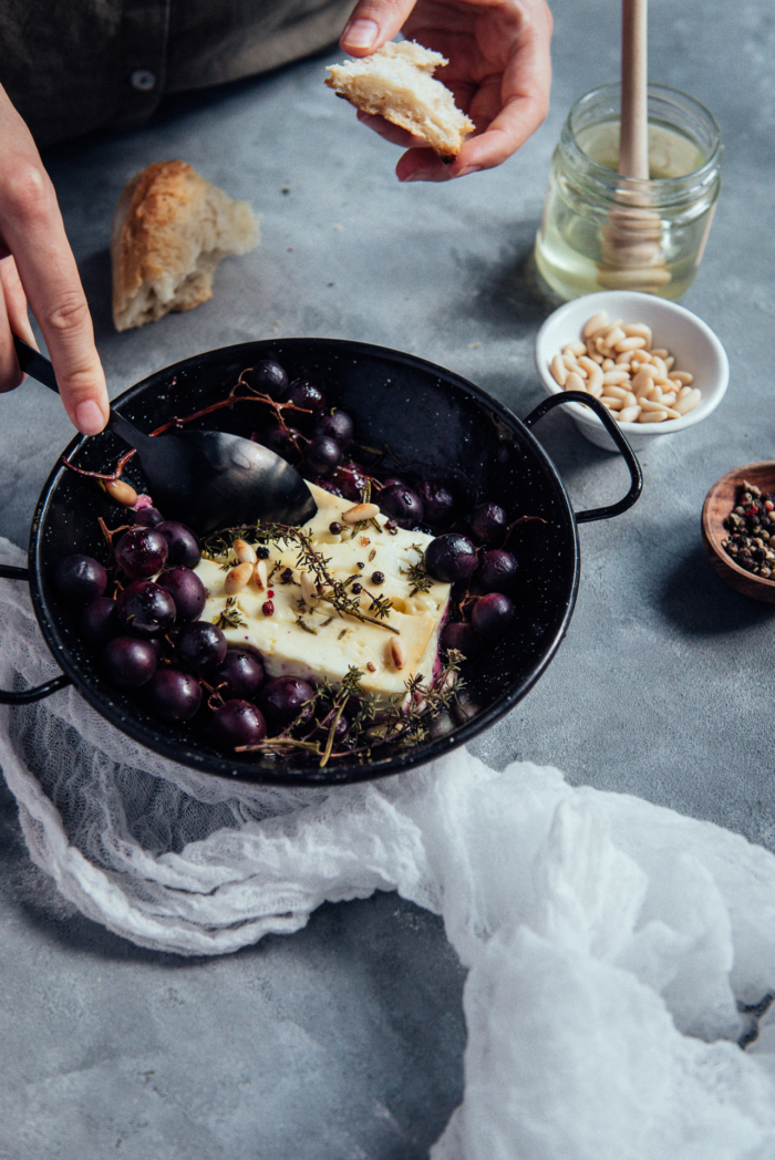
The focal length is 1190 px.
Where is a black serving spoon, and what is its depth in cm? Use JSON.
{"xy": [202, 469], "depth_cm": 49.4}
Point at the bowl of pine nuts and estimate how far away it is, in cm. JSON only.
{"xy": [631, 364], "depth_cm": 56.6}
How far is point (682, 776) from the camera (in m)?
0.490
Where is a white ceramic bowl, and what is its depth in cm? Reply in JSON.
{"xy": [663, 332], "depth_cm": 57.8}
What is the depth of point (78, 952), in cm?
45.0
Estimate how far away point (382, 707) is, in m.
0.461
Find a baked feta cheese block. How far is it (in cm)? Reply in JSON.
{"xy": [336, 602], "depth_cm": 47.3}
